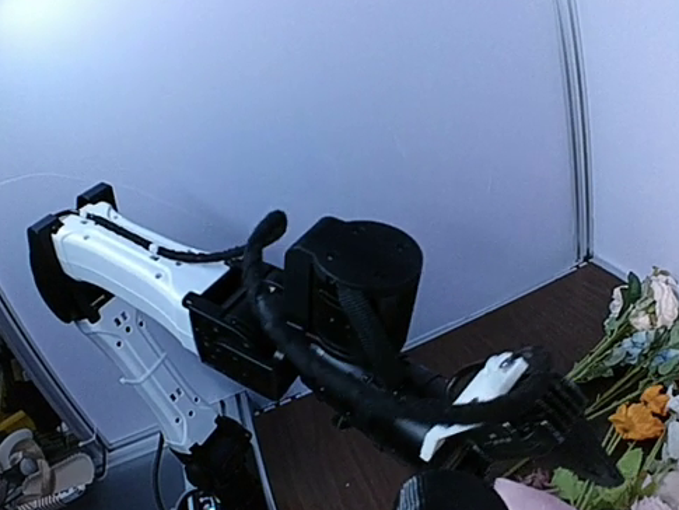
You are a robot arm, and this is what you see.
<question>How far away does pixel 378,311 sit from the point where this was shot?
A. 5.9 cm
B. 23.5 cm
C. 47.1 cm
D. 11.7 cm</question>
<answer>B.</answer>
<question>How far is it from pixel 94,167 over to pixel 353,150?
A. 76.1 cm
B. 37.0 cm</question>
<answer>B.</answer>
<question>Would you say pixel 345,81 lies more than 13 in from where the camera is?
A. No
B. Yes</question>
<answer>B.</answer>
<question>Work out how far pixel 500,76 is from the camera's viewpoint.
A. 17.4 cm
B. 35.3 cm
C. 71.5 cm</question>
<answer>C.</answer>
